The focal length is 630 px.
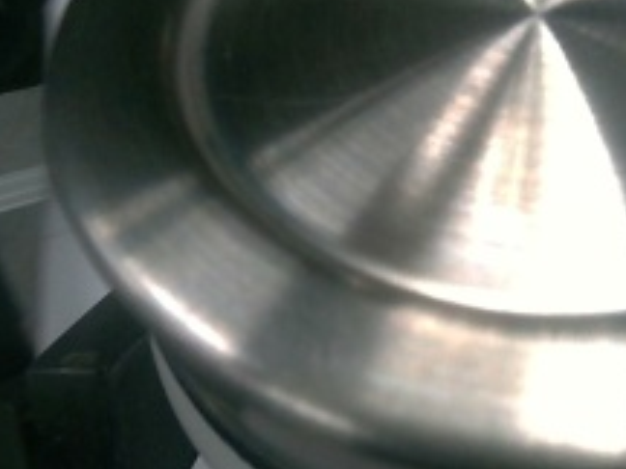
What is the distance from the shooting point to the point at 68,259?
246 mm

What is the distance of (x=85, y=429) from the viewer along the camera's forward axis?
0.077 metres

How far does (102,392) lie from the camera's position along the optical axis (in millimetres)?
75

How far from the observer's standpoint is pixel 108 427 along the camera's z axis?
77 millimetres

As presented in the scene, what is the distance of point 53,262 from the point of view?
0.246 m
